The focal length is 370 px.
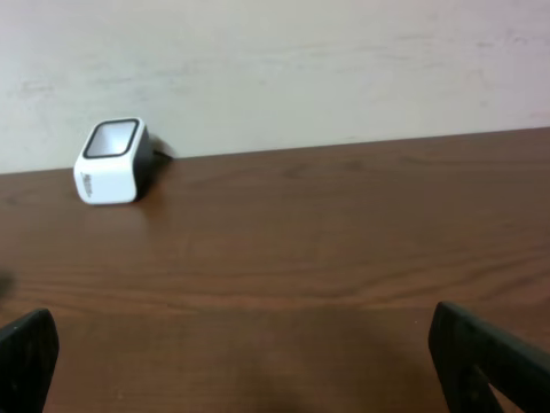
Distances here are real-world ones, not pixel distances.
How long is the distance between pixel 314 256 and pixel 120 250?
215mm

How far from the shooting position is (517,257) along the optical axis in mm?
352

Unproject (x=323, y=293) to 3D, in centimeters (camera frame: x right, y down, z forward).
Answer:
(4.2, 7.5, 33.0)

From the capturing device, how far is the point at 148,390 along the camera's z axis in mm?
260

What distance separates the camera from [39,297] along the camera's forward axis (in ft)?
1.144

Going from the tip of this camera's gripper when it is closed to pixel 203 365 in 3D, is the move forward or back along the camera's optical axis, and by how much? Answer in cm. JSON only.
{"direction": "forward", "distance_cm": 18.1}

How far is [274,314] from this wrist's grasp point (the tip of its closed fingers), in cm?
22.6

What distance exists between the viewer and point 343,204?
450mm

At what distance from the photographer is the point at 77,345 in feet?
0.974

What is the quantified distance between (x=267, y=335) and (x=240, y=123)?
1.223 feet

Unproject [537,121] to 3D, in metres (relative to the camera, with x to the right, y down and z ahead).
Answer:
(0.381, -0.124, 0.578)

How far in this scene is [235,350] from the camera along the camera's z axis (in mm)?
285

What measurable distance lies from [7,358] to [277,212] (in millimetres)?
382

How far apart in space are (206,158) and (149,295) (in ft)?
0.996

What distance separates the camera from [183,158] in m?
0.610

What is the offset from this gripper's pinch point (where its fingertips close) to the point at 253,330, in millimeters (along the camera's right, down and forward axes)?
(-8, 66, 206)

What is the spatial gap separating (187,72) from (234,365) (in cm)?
42.7

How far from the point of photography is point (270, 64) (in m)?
0.537

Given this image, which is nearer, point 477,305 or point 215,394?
point 215,394

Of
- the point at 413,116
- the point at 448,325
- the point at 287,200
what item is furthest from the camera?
the point at 413,116

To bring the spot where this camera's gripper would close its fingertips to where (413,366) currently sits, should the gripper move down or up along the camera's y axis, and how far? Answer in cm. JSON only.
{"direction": "down", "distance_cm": 7.6}

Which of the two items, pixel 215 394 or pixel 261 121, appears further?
pixel 261 121

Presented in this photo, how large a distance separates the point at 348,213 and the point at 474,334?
13.87 inches

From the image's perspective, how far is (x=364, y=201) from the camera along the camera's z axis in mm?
450

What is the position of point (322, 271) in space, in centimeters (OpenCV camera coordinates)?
(4.4, 6.1, 35.4)

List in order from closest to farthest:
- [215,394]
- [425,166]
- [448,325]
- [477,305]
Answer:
[448,325] → [215,394] → [477,305] → [425,166]

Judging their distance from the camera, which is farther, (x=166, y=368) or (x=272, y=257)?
(x=272, y=257)
